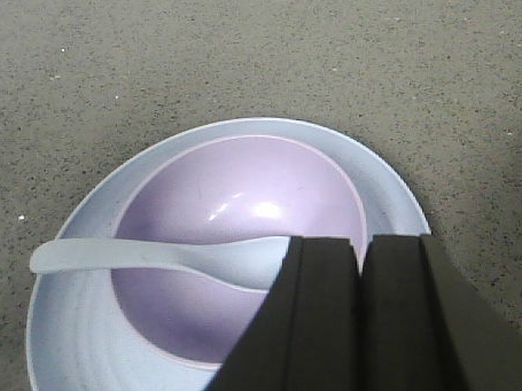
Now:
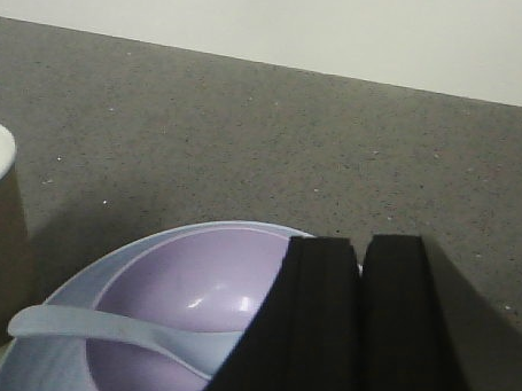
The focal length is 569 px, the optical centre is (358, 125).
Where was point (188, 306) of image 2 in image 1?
[211, 217]
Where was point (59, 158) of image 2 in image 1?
[63, 50]
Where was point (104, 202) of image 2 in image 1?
[117, 97]
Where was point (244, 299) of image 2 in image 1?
[268, 203]
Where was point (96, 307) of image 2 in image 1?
[116, 234]
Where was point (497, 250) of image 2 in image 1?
out of view
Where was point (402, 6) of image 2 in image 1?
out of view
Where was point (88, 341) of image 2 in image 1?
[113, 270]
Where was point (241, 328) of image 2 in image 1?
[267, 231]
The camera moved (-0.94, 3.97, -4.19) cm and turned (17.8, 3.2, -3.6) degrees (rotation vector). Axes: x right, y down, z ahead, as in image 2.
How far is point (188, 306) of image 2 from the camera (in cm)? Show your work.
In image 1: (211, 217)
Lens distortion: small
With the camera's turn undone = (211, 217) rotated by (-17.8, -3.2, 3.6) degrees = (146, 406)
Parallax in y = 406 - 306 = 100 px
Pixels from centre = 406 - 125 = 281 px
Depth = (focal length * move down - pixels from centre * move ahead) / parallax = (569 * 3.97 - 281 * (-4.19)) / 100 = (2258.93 - (-1177.39)) / 100 = 3436.32 / 100 = 34.4 cm
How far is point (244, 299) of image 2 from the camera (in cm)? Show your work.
In image 1: (268, 203)
Lens distortion: small
With the camera's turn undone = (268, 203) rotated by (-17.8, -3.2, 3.6) degrees = (213, 392)
Parallax in y = 392 - 299 = 93 px
Pixels from centre = 392 - 125 = 267 px
Depth = (focal length * move down - pixels from centre * move ahead) / parallax = (569 * 3.97 - 267 * (-4.19)) / 93 = (2258.93 - (-1118.73)) / 93 = 3377.66 / 93 = 36.3 cm
